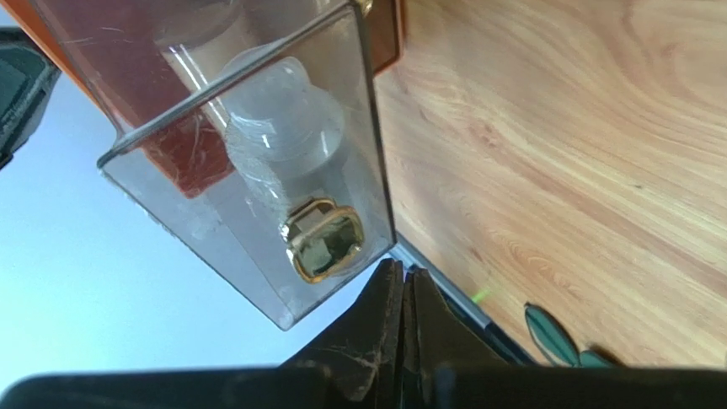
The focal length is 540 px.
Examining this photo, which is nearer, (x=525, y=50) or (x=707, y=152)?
(x=707, y=152)

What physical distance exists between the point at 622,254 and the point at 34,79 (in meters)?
0.267

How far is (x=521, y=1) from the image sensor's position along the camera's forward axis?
0.658 feet

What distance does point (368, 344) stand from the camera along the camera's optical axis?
0.086 metres

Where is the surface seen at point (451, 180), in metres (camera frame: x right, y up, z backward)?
(0.064, 0.017, -0.391)

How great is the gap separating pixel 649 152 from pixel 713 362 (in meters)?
0.114

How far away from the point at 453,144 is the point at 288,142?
0.208m

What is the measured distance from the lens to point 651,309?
25.1cm

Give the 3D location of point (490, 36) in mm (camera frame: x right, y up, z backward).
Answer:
(56, 73, -234)

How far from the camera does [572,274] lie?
0.306 metres

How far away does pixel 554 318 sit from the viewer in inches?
14.82

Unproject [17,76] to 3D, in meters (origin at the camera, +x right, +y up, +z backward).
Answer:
(-0.139, 0.052, -0.230)

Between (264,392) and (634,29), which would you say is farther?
(634,29)

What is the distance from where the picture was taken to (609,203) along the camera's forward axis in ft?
0.753

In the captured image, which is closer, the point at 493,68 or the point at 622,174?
the point at 622,174

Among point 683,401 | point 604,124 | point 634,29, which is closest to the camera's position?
point 683,401

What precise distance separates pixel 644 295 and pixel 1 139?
0.300m

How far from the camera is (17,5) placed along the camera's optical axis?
0.569 feet

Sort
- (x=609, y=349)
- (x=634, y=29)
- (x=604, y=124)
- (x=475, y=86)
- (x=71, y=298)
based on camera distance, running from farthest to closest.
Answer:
1. (x=71, y=298)
2. (x=609, y=349)
3. (x=475, y=86)
4. (x=604, y=124)
5. (x=634, y=29)

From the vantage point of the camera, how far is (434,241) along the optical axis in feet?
1.752

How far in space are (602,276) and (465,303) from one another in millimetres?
331

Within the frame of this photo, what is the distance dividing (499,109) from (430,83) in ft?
0.211

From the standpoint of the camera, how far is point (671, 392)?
31mm
